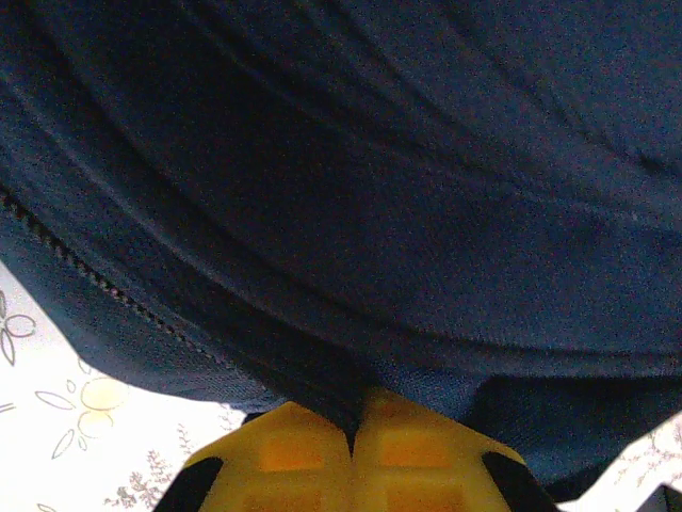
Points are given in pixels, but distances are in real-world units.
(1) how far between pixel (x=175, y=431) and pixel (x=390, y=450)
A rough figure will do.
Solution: It's about 94 mm.
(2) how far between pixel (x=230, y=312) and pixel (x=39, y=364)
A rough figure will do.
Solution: It's about 76 mm.
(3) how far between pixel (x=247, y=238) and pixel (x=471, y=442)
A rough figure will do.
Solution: It's about 54 mm.
